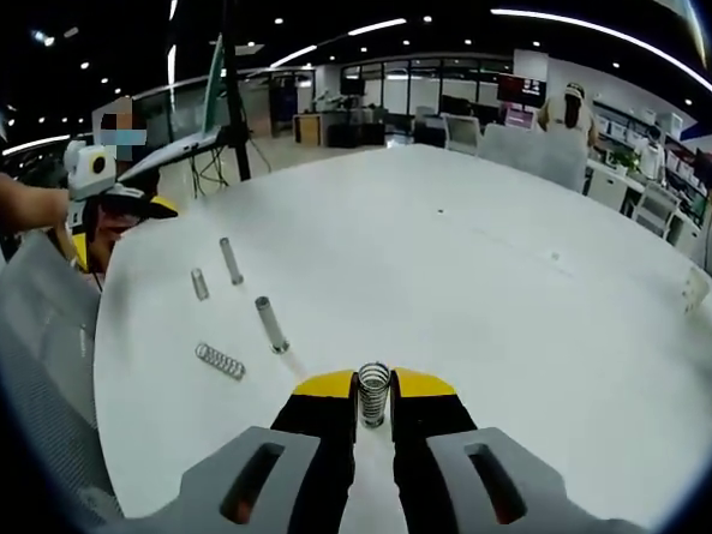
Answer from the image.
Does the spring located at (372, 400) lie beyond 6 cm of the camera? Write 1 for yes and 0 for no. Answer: 1
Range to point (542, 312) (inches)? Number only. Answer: 8.9
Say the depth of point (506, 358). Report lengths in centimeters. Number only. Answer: 18.9
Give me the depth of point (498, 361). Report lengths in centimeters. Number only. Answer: 18.7
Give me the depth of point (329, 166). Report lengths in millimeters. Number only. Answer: 709
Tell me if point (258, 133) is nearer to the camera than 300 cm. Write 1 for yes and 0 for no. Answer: 0
